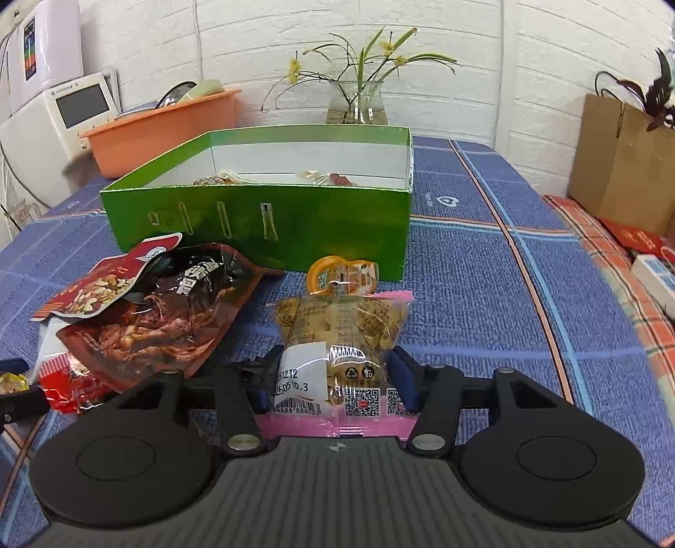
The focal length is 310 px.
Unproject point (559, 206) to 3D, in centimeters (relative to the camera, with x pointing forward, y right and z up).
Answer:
(52.1, 44.9, 14.0)

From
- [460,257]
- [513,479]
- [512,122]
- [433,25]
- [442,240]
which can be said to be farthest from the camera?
[512,122]

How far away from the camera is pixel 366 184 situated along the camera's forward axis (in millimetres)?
365

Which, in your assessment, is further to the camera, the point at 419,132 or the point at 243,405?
the point at 419,132

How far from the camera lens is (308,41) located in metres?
0.51

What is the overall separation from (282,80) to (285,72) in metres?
0.02

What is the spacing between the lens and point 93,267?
0.818 ft

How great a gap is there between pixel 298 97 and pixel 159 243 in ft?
1.69

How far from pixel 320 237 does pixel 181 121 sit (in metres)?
0.40

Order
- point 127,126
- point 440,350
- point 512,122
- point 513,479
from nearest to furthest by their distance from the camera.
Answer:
point 513,479 < point 440,350 < point 127,126 < point 512,122

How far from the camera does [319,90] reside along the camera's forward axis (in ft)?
1.90

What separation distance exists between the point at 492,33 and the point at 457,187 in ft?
1.33

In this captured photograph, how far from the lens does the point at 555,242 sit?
26.0cm

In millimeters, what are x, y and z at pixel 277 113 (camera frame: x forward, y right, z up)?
(621, -138, 355)

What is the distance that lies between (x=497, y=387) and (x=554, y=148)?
0.71 metres

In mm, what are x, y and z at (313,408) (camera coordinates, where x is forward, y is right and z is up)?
(100, -9, -45)

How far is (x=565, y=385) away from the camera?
140 mm

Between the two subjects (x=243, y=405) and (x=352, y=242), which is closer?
(x=243, y=405)

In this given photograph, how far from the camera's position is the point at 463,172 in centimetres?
41.7

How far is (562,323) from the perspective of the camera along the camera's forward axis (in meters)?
0.18

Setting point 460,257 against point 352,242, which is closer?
point 352,242

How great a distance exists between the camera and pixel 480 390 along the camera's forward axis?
3.14 inches

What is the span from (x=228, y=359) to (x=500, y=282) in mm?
196
